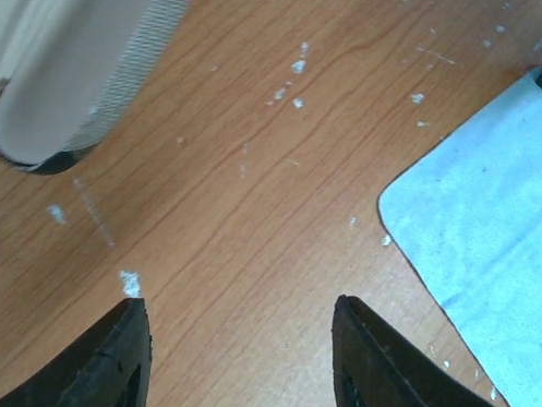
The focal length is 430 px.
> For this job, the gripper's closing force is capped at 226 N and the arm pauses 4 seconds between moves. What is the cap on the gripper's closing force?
226 N
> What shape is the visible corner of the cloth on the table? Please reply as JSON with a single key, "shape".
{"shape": "rounded corner"}
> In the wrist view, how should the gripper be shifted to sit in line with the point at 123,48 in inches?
left 1.3 inches / up 2.0 inches
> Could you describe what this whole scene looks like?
A wood-grain surface with scattered pale scuffs and chips is seen from above, with two dark gripper fingers reaching in at the bottom. A light blue cloth lies at the right, and part of a whitish-grey object with a textured band sits in the upper left corner.
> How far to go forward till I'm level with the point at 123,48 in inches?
2.0 inches
